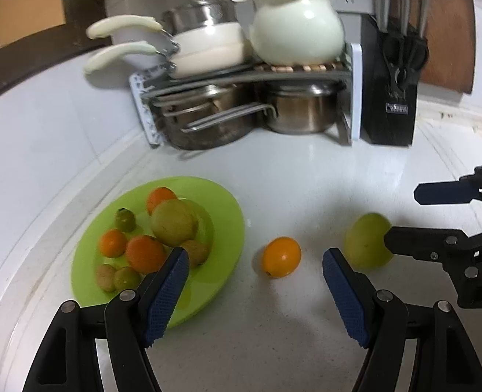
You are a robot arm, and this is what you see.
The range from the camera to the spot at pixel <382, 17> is 18.8 cm.
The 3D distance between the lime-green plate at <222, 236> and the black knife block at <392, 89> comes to 33.8 cm.
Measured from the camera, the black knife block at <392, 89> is 26.9 cm away.
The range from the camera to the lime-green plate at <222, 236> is 22.5 cm.
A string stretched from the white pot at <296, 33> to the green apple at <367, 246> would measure 28.2 cm.
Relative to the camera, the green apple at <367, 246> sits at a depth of 15.5 cm.
